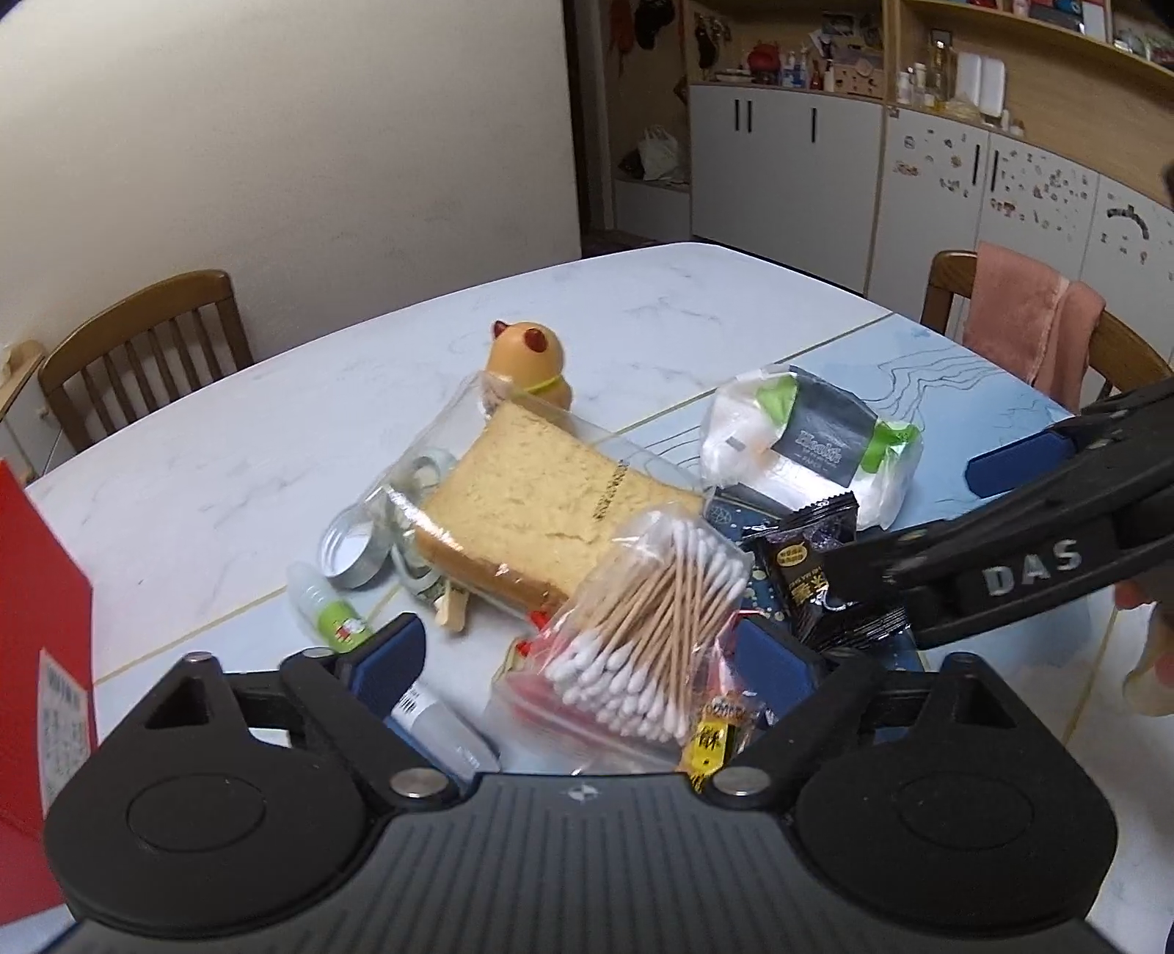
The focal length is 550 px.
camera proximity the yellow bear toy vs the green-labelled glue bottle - The green-labelled glue bottle.
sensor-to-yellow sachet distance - 150 millimeters.
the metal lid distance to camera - 237 millimeters.
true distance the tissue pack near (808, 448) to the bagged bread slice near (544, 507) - 137 millimeters.
